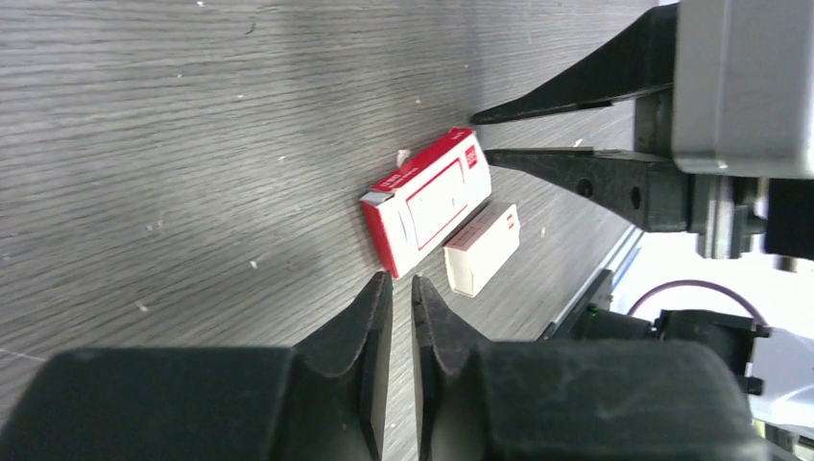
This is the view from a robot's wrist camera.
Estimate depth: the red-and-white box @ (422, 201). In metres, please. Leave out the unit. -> 0.179
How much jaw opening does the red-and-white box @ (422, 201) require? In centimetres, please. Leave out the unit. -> 3.9
